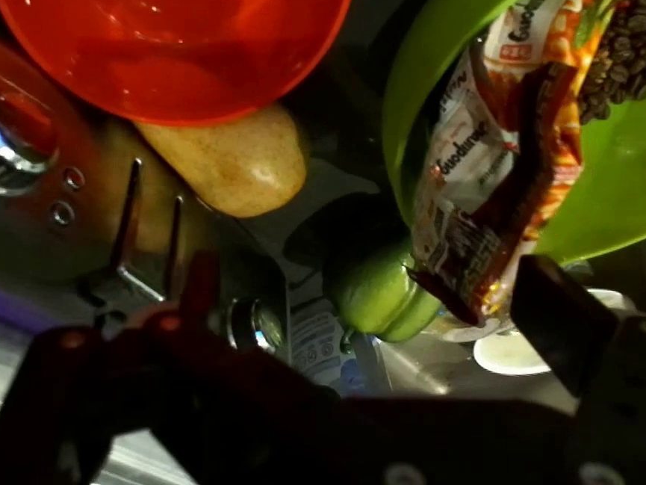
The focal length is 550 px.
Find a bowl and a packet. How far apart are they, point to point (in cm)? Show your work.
Bowl: pixel (180, 34), depth ≈ 27.1 cm
Packet: pixel (505, 158), depth ≈ 18.8 cm
Difference in the image plane ≈ 14.3 cm
Depth difference = 27.1 − 18.8 = 8.3 cm
Straight-line distance = √(difference in the image plane² + depth difference²) = √(14.3² + 8.3²) = 16.5 cm
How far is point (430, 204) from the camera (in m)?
0.215
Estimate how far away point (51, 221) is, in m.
0.212
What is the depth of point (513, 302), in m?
0.164
